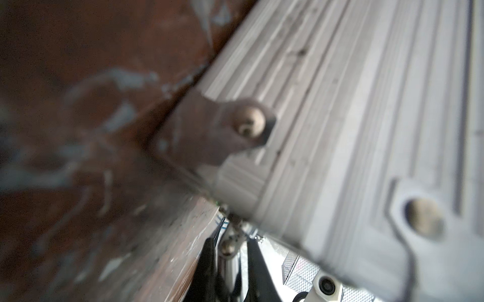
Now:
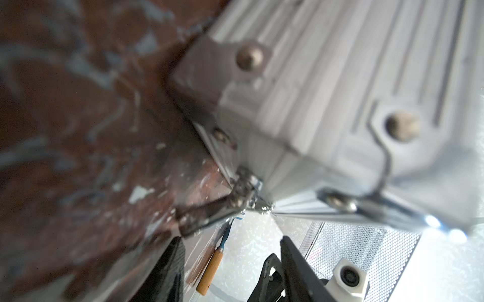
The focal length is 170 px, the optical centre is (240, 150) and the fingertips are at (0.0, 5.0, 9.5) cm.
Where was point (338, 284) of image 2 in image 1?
[317, 293]
